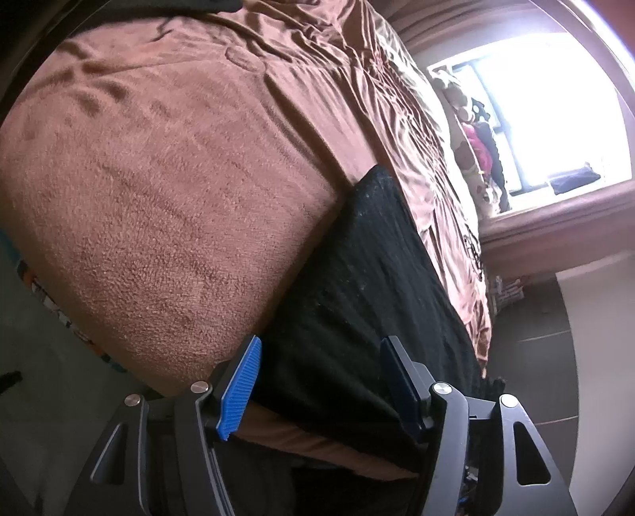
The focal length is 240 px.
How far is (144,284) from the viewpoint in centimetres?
9.6

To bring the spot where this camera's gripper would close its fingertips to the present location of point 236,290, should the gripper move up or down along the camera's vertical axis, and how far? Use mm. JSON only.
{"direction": "up", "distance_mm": 25}

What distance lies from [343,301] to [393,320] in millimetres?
70

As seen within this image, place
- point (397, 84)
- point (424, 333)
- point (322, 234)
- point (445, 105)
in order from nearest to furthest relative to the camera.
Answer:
point (322, 234), point (424, 333), point (397, 84), point (445, 105)

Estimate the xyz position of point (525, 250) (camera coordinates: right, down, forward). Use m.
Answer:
(1.616, -0.181, 1.386)

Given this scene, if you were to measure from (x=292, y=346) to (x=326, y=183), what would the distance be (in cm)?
16.9

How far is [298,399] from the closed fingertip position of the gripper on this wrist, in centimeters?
3.9

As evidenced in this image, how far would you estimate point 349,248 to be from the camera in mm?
185

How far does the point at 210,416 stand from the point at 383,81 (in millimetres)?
828

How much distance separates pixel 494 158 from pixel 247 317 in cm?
203.2

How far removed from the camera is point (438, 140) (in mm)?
778

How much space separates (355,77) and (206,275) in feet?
1.632

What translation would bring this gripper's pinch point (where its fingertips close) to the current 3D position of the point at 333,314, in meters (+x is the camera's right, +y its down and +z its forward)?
(0.009, -0.008, 0.025)

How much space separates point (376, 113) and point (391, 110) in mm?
109

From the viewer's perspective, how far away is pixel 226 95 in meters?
0.160

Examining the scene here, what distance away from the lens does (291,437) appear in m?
0.144

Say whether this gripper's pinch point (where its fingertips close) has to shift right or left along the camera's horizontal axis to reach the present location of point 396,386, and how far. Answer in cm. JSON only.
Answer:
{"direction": "right", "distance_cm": 3.2}

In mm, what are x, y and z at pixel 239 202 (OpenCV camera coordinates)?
(-54, -47, 151)

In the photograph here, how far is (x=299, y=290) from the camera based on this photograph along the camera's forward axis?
0.510 feet

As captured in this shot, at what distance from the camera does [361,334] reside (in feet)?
0.547

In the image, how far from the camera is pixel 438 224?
53.1 cm

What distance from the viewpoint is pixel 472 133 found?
1.312 meters

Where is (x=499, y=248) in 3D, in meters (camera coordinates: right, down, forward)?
(1.390, -0.194, 1.496)

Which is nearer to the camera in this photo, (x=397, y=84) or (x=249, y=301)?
(x=249, y=301)

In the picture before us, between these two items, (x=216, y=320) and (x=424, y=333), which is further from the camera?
(x=424, y=333)

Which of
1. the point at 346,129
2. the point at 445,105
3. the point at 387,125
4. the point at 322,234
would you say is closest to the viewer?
the point at 322,234

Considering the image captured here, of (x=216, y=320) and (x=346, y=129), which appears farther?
(x=346, y=129)
